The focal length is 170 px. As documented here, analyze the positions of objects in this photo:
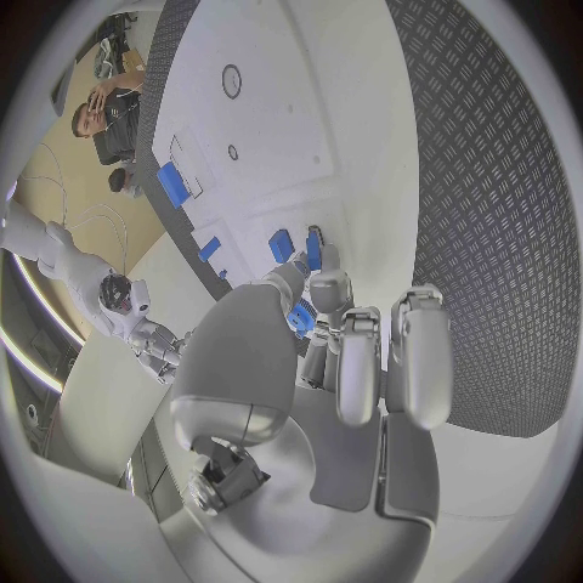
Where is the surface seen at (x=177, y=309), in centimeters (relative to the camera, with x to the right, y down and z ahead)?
(-107.4, 11.3, 129.9)

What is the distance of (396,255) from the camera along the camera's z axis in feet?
0.344

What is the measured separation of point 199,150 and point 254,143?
9.9 cm

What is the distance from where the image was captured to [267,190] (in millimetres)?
128

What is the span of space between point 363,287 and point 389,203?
0.228 feet

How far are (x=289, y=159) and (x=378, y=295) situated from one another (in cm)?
11.7

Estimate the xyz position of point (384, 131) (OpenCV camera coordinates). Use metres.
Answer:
(0.048, -0.069, 0.063)

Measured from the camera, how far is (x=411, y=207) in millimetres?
79

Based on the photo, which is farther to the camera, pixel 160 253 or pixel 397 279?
pixel 160 253

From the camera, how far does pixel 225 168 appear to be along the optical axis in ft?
0.465

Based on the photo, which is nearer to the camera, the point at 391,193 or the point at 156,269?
the point at 391,193

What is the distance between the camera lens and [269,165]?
111mm

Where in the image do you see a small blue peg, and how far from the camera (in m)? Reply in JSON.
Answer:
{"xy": [299, 320], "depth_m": 0.238}

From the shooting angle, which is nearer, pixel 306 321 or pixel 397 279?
pixel 397 279

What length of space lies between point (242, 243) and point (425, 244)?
208mm

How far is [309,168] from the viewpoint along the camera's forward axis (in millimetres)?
97

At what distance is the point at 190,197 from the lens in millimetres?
231

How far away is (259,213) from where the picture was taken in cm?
15.8
